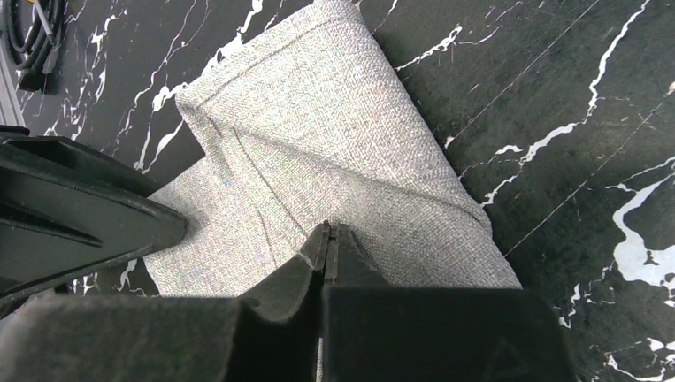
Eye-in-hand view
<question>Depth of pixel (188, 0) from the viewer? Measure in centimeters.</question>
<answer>22.8 cm</answer>
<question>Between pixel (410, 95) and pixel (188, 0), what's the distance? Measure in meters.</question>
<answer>0.164 m</answer>
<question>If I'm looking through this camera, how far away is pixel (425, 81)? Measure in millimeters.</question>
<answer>138 mm</answer>
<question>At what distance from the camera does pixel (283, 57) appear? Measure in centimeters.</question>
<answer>14.2 cm</answer>
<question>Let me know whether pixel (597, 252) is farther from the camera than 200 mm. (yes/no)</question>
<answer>no</answer>
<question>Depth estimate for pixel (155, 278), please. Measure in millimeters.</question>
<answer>212 mm</answer>
